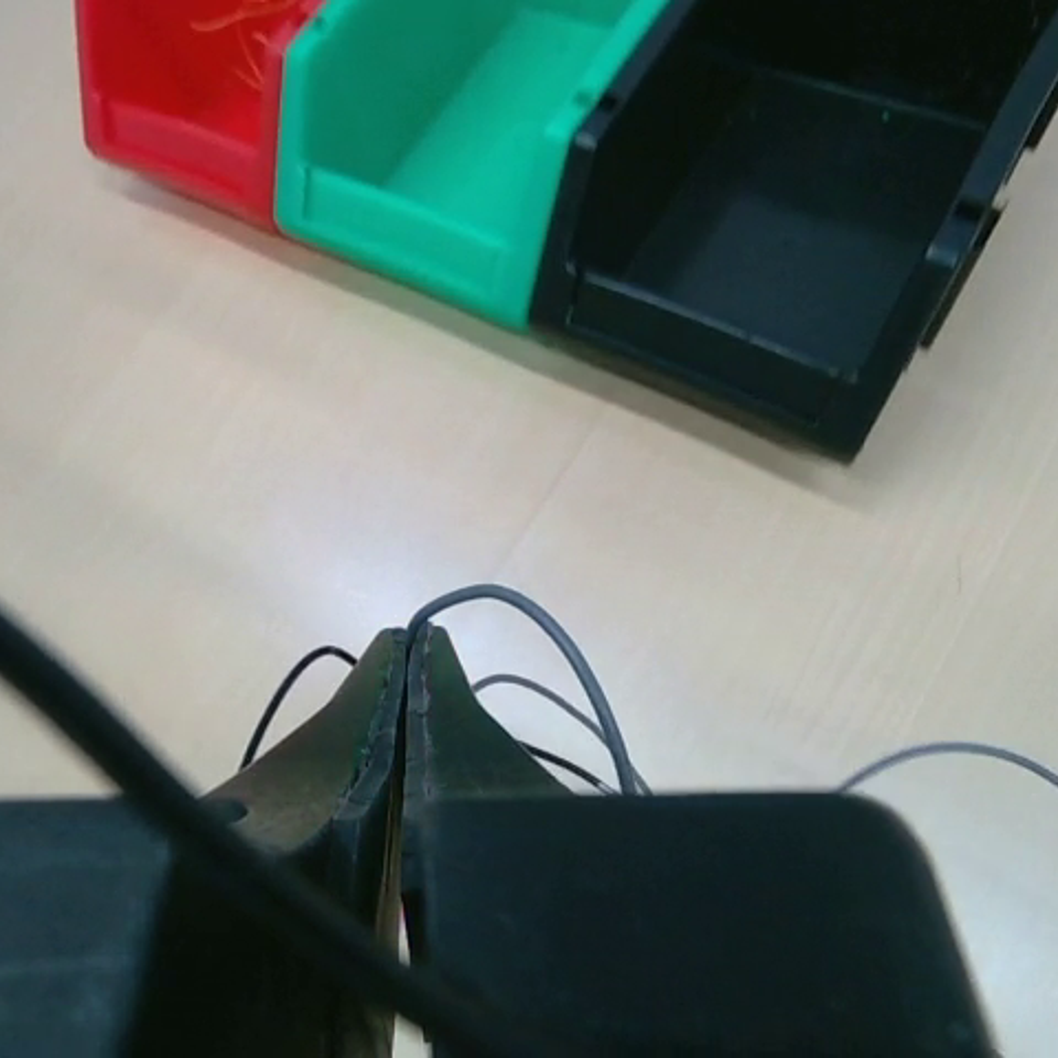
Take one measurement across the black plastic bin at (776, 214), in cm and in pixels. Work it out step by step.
True span ≈ 12.3 cm
Edges: (630, 60), (982, 246)
Span in the image = sqrt((982 - 630)^2 + (246 - 60)^2) = 398 px
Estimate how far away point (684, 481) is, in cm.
30.6
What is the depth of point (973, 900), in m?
0.241
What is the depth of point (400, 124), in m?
0.373
